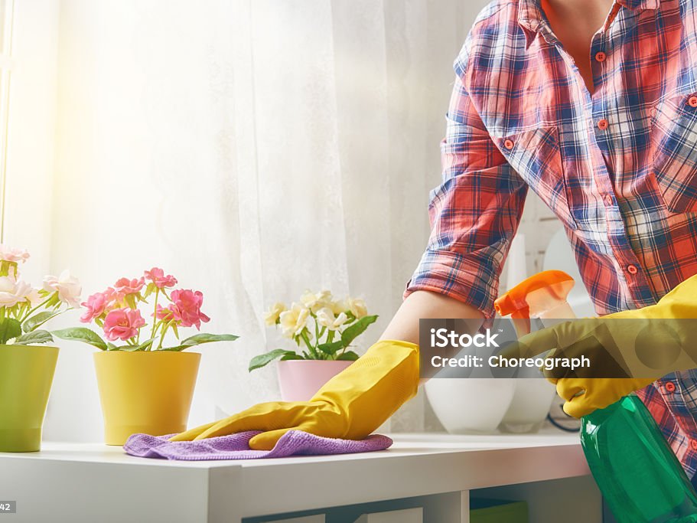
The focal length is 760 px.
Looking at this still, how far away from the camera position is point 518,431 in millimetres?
1457

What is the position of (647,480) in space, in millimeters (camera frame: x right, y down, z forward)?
(314, 230, 797)

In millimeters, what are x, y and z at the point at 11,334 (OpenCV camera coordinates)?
(-351, 76, 783)

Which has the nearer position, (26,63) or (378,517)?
(378,517)

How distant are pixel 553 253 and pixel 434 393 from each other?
54 centimetres

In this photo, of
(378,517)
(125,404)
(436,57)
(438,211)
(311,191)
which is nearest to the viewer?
(378,517)

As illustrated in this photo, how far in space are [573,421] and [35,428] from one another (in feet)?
4.22

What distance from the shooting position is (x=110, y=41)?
154cm

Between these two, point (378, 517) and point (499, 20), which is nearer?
point (378, 517)

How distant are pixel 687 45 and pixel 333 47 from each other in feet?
2.27

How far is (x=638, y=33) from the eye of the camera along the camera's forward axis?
92cm

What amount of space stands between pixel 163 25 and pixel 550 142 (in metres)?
0.83

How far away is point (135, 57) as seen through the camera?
1478 millimetres

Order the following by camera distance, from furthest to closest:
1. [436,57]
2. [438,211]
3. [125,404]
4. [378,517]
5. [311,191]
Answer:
[436,57]
[311,191]
[438,211]
[125,404]
[378,517]

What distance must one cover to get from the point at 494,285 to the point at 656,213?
0.22 metres

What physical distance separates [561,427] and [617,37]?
95 cm

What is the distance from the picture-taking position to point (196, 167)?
1.40 meters

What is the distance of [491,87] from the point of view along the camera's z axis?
1.05 metres

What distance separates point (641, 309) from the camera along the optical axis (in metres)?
0.74

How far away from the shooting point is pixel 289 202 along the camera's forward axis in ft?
4.48

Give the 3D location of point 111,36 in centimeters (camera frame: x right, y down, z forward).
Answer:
(-49, -46, 154)

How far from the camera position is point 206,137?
138 centimetres
